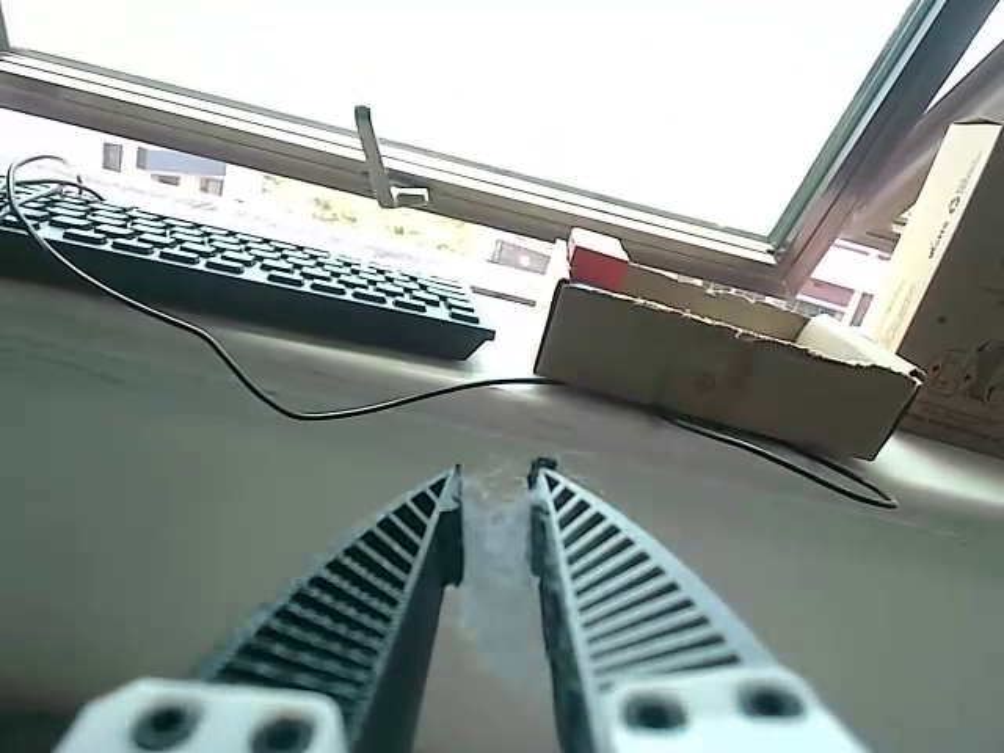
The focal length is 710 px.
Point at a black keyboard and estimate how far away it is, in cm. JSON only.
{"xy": [154, 258], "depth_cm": 31.8}
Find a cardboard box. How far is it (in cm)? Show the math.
Pixel: (727, 360)
Edge pixels: (551, 311), (905, 406)
Apparent size = √((905 − 551)² + (406 − 311)²) = 367 px
True size ≈ 18.1 cm
Depth = focal length × true size ÷ apparent size = 710 × 18.1 ÷ 367 = 35.0 cm
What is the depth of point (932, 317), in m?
0.42
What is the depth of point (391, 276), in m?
0.40
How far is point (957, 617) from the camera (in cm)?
43.1
